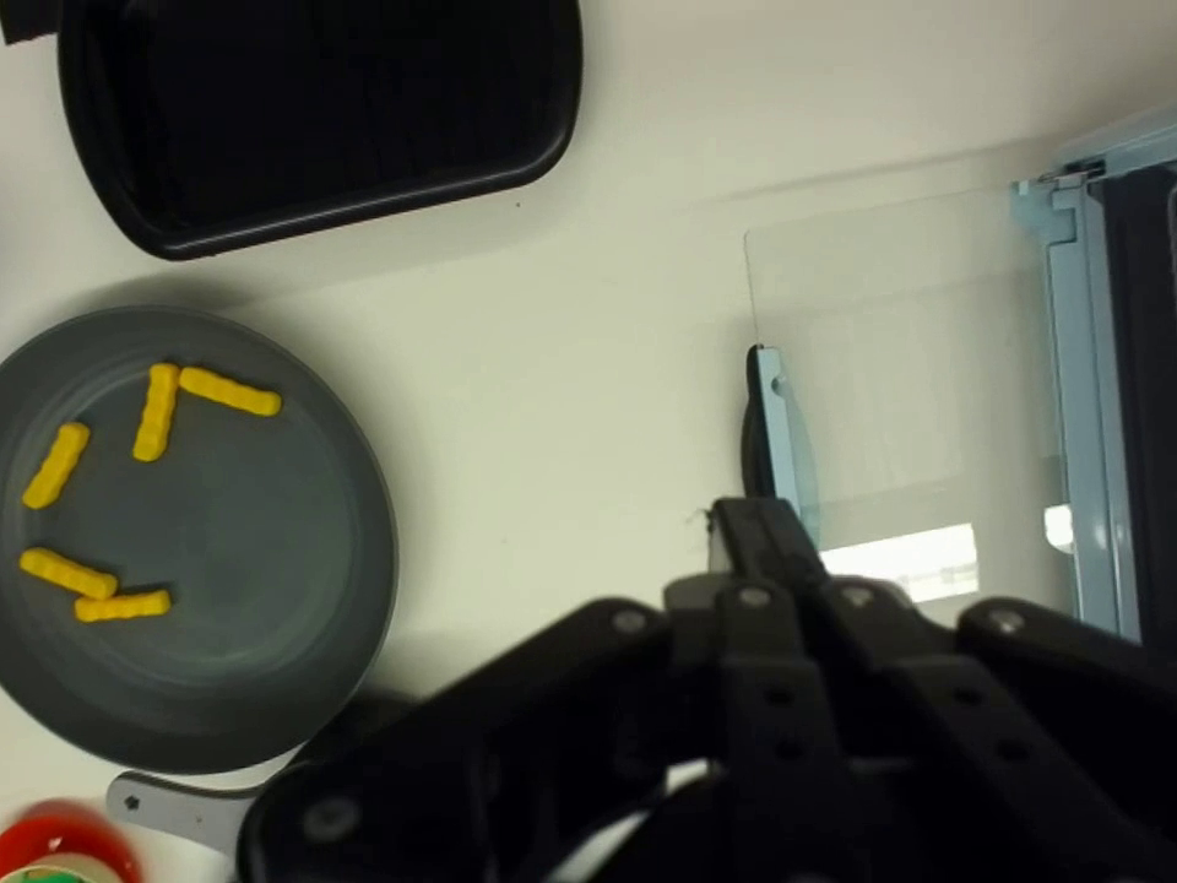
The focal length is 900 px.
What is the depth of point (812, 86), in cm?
43.2
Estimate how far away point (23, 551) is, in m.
0.49
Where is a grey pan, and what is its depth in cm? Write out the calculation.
Position in the image: (243, 523)
Edge pixels: (57, 732), (277, 347)
Apparent size = √((277 − 57)² + (732 − 347)²) = 443 px
Physical size ≈ 24.7 cm
Distance from the camera = focal length × physical size ÷ apparent size = 900 × 24.7 ÷ 443 = 50.2 cm
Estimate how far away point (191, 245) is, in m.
0.45
